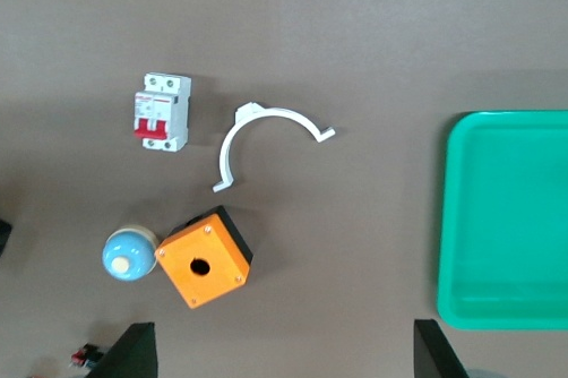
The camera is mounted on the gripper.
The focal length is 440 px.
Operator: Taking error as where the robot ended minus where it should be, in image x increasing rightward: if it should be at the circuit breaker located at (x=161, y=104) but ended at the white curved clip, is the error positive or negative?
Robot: Positive.
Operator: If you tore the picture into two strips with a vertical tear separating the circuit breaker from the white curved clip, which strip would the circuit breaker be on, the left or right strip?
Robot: Left.
